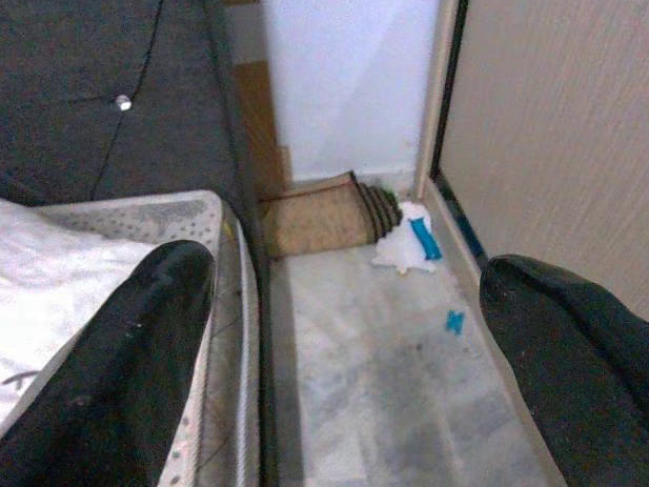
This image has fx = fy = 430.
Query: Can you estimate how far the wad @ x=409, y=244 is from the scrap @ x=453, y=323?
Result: approx 25.6 centimetres
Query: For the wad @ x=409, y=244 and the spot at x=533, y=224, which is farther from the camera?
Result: The wad @ x=409, y=244 is the more distant one.
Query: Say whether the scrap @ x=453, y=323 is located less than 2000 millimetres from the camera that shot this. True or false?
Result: True.
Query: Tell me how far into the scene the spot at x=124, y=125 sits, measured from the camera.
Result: 62.0 centimetres or so.
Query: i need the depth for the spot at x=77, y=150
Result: I'd estimate 64.0 centimetres.
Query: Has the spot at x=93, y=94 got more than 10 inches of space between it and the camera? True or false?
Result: True.
